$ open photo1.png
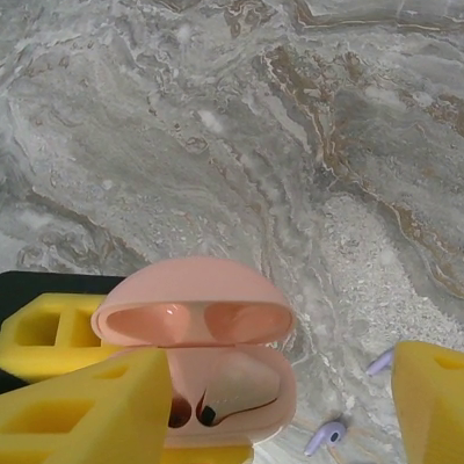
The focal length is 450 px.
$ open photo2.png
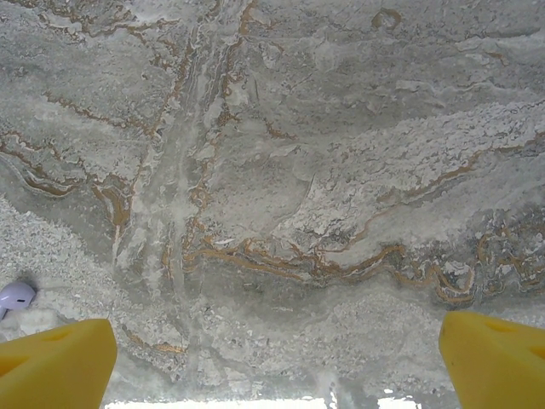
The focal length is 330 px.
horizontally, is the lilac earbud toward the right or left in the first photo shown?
right
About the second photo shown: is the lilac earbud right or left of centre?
left
